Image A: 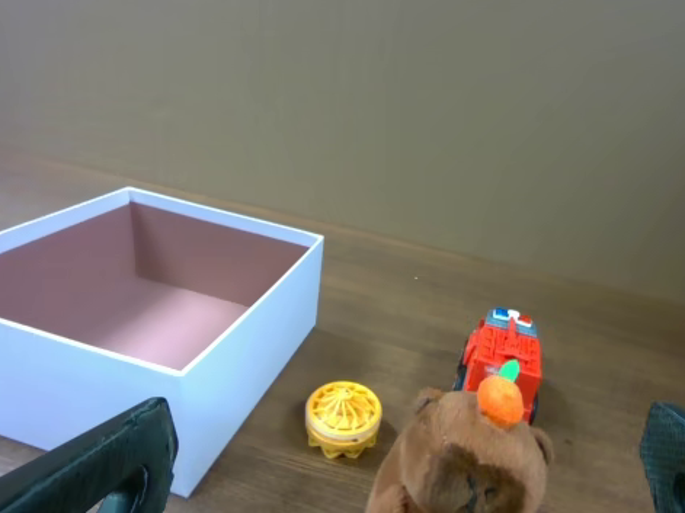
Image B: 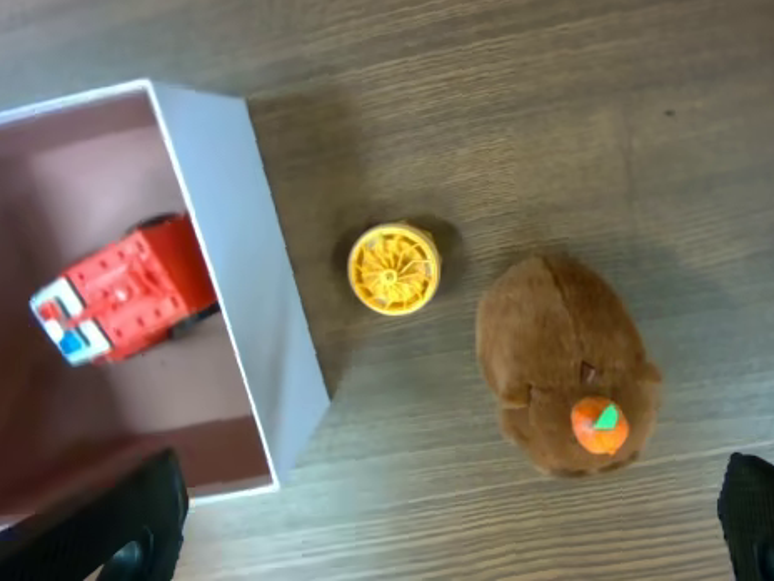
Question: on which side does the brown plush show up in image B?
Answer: Right

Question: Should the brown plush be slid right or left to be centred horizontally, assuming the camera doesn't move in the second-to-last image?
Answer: Left

